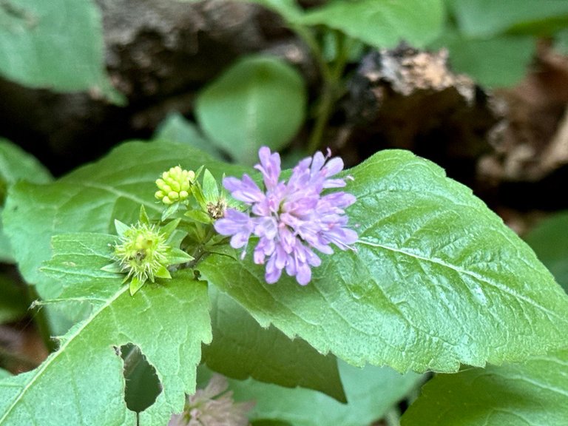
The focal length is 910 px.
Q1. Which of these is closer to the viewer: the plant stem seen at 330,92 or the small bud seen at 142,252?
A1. The small bud.

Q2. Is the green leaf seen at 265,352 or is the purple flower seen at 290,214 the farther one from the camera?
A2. The green leaf.

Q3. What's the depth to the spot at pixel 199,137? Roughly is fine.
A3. 424 millimeters.

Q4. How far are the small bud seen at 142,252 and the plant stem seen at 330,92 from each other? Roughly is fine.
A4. 190 millimeters.

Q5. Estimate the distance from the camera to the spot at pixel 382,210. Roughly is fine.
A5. 231 millimeters.

